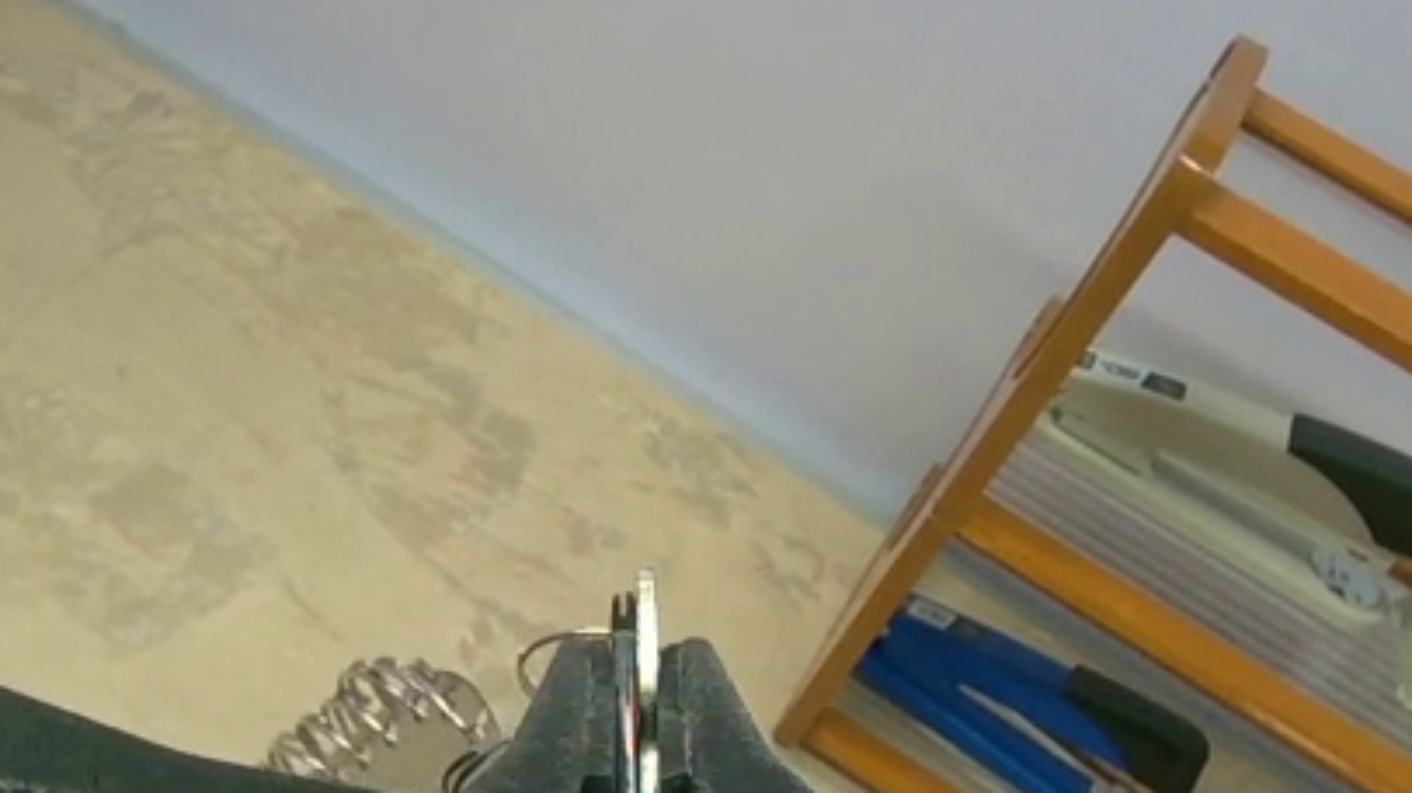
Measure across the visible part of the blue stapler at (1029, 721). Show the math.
Real size ≈ 5.4 cm
Opposite edges: (995, 770), (1066, 668)
Size in pixels = sqrt((1066 - 995)^2 + (770 - 668)^2) = 124 px
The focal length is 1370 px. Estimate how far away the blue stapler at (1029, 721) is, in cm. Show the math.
Distance from the camera = focal length * real size / size in pixels = 1370 * 5.4 / 124 = 59.7 cm
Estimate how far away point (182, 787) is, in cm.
13.8
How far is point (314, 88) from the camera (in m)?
0.756
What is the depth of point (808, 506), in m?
0.687
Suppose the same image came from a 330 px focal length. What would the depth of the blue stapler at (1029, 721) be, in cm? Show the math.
Distance from the camera = focal length * real size / size in pixels = 330 * 5.4 / 124 = 14.4 cm
